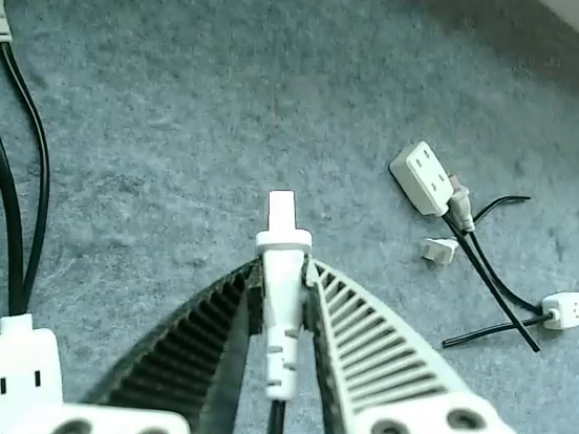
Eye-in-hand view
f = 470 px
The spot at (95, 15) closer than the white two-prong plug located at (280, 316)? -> no
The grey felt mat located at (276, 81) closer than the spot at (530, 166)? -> yes
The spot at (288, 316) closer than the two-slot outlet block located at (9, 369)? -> yes
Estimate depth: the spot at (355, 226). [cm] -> 33.1 centimetres
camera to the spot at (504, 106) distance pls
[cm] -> 45.5 centimetres
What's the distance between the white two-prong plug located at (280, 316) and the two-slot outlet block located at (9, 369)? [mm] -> 141 millimetres
